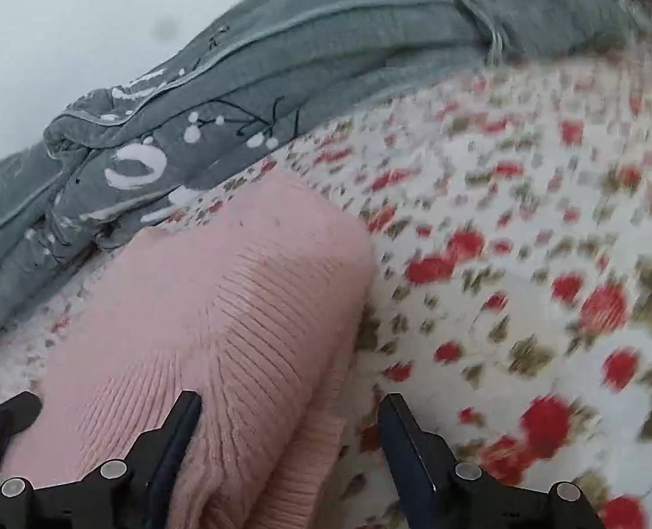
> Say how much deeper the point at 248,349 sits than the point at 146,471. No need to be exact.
Looks like 4 cm.
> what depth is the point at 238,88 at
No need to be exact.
37 cm.
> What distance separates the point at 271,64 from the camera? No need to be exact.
About 35 cm from the camera.
